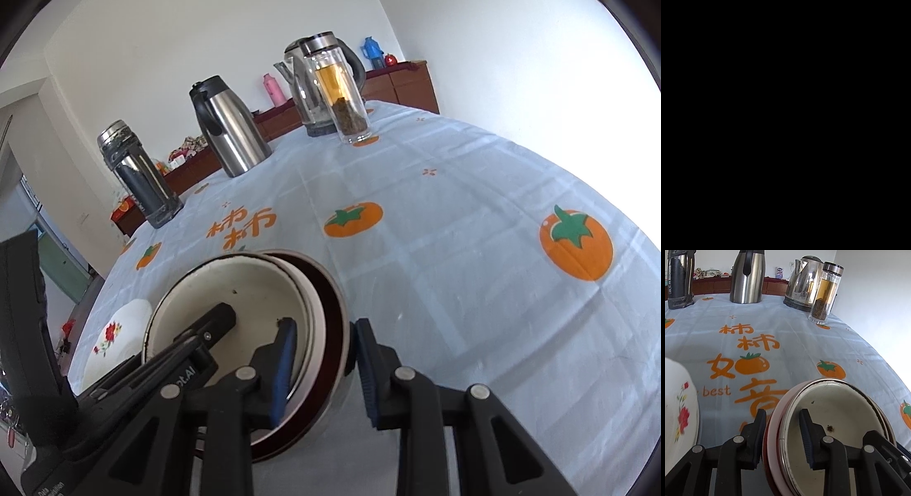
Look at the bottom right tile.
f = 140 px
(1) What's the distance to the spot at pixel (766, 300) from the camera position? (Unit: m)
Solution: 0.538 m
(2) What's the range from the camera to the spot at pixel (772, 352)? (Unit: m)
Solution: 0.259 m
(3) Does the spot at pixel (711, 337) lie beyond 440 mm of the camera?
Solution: no
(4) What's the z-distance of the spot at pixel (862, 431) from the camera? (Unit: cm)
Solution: 11.8 cm
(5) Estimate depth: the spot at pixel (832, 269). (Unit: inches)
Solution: 12.7 in
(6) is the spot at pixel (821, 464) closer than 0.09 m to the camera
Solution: yes
